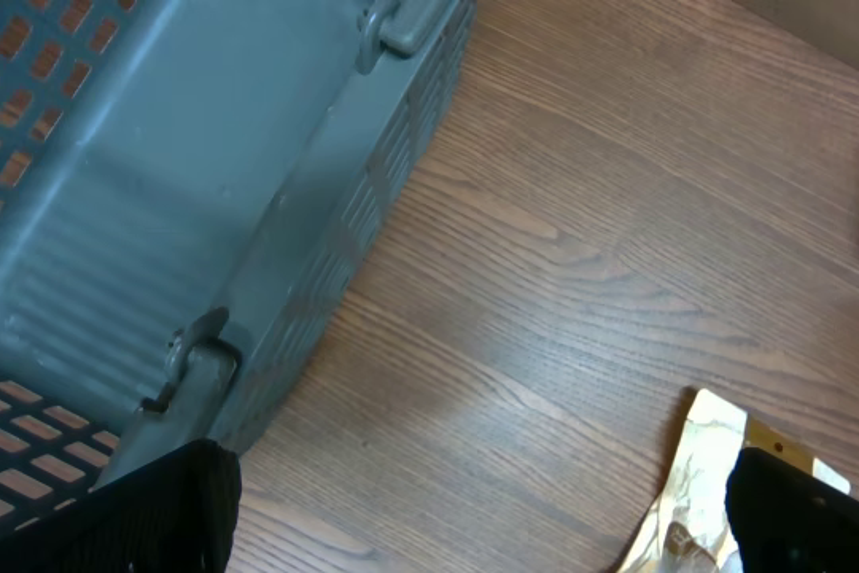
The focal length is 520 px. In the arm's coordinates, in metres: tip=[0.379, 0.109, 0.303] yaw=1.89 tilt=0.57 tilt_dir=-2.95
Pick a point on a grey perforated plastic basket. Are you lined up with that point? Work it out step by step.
Grey perforated plastic basket: pixel (199, 132)
Where the gripper would land: (445, 373)
Gap right in the image ≈ -0.191 m
Gap up in the image ≈ 0.182 m
Image right, in the arm's axes = (cos(yaw), sin(yaw)) = (cos(1.89), sin(1.89)) = (-0.314, 0.949)
Image up, in the arm's axes = (-sin(yaw), cos(yaw)) = (-0.949, -0.314)
Move = gap right × image right + gap up × image up = -0.191 × (-0.314, 0.949) + 0.182 × (-0.949, -0.314) = (-0.113, -0.238) m
Goal = tip + move = (0.379, 0.109) + (-0.113, -0.238) = (0.266, -0.129) m
Distance to move = √((-0.113)² + (-0.238)²) = 0.263 m
Lined up (within 0.02 m)? 0.263 ≥ 0.02, so no
